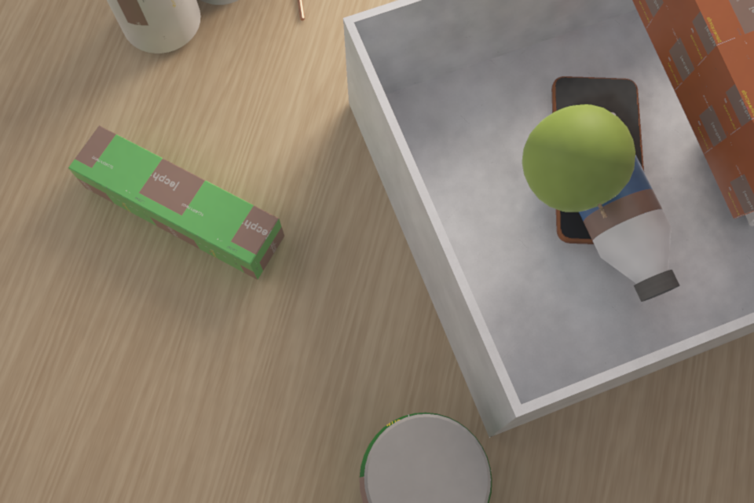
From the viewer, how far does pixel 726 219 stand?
642 mm

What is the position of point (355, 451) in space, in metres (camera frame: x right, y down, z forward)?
(-0.016, 0.147, 0.586)

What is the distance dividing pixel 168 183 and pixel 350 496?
272 millimetres

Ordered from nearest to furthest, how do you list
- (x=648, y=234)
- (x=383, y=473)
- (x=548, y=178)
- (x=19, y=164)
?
1. (x=383, y=473)
2. (x=548, y=178)
3. (x=648, y=234)
4. (x=19, y=164)

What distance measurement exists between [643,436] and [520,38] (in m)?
0.338

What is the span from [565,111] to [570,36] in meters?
0.190

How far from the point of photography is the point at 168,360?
0.607 meters

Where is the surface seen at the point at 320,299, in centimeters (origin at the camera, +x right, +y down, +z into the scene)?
(-4.5, 3.8, 62.3)

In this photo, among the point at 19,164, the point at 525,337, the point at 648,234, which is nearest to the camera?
the point at 648,234

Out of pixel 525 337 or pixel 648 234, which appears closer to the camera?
pixel 648 234

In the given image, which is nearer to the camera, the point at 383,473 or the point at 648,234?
the point at 383,473

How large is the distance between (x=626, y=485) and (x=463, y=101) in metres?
0.331

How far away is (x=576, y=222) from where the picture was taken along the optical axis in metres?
0.632

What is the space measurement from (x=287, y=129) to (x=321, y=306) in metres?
0.157

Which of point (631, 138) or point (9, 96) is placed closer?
point (631, 138)

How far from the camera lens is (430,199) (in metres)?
0.521

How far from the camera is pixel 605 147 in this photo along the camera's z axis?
51.8 cm

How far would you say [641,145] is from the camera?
0.654 metres

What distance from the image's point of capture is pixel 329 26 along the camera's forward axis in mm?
704

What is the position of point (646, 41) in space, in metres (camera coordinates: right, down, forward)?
(0.236, -0.184, 0.696)

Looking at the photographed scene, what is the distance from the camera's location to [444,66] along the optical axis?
671mm

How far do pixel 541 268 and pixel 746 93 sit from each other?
200 mm

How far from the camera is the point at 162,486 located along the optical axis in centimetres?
57.8
